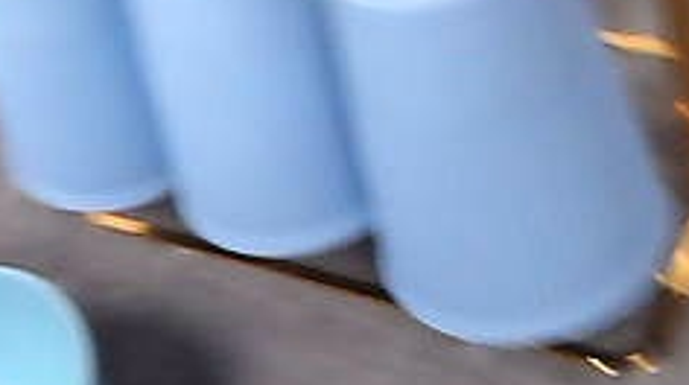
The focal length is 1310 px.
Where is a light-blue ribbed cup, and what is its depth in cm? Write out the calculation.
Location: (526, 214)
Endpoints: (355, 133), (621, 78)
Apparent span = √((621 − 355)² + (133 − 78)²) = 272 px
Physical span ≈ 6.7 cm
Distance = focal length × physical span ÷ apparent span = 1310 × 6.7 ÷ 272 = 32.3 cm
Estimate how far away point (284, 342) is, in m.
0.445
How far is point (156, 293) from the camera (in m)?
0.483
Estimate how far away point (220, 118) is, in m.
0.386
